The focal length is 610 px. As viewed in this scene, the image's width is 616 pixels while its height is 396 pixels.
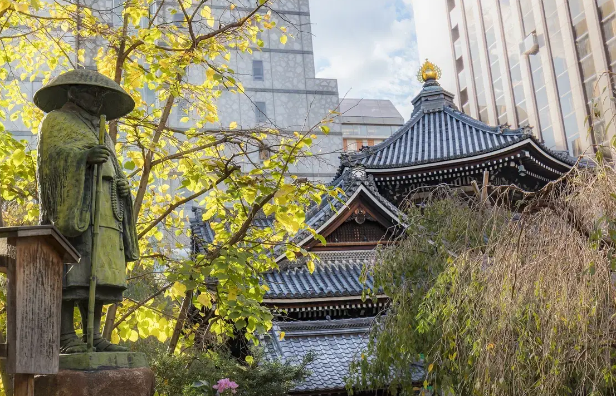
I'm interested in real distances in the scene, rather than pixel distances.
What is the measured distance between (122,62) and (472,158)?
408 inches

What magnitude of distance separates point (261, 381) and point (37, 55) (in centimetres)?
616

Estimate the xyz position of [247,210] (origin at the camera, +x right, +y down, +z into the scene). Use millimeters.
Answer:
(-660, 136, 6655)

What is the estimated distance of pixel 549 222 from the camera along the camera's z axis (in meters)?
5.21

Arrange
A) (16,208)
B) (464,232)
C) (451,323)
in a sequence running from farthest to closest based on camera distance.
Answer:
(16,208) > (464,232) > (451,323)

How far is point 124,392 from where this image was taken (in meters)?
3.55

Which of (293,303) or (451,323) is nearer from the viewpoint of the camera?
(451,323)

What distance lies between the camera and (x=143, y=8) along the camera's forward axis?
6668mm

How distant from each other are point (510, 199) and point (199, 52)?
3877 mm

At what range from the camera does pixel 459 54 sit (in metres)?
39.3

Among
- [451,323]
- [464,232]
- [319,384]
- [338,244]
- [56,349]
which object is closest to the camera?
[56,349]

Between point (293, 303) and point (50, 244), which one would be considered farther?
point (293, 303)

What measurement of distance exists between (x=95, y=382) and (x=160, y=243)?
536cm

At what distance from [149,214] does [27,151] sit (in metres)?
1.95

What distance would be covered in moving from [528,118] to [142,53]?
28112mm

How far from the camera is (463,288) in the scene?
19.3ft

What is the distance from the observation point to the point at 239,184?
633 cm

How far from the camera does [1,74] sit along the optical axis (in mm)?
7219

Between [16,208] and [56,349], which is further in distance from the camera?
[16,208]

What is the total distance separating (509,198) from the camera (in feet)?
22.7

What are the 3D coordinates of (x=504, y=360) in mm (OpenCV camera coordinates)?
(1640, 1352, 5113)

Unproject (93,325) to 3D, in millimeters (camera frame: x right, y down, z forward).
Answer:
(-1308, 781, 3759)

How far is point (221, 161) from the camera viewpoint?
246 inches
